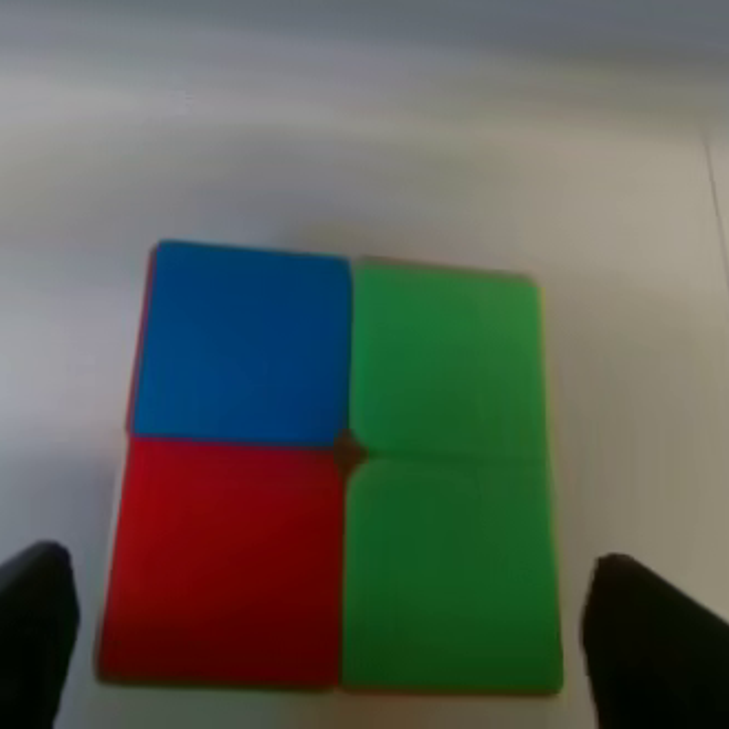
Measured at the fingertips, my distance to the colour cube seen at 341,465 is 20 mm.
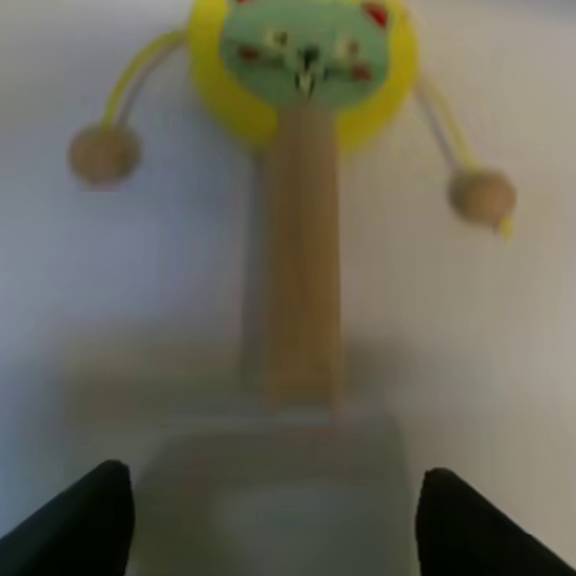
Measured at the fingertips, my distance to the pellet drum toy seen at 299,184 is 58 mm.
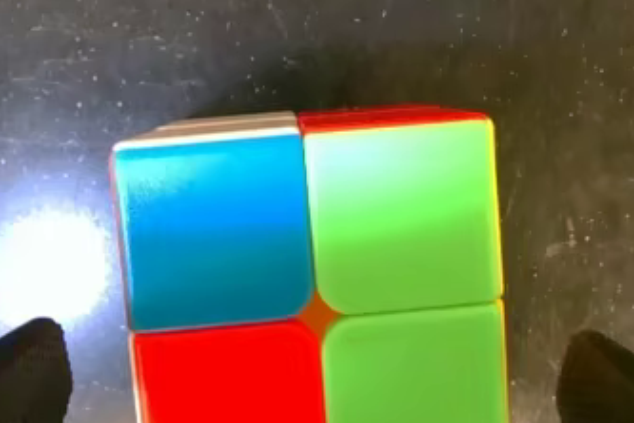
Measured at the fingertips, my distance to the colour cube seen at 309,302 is 22 mm.
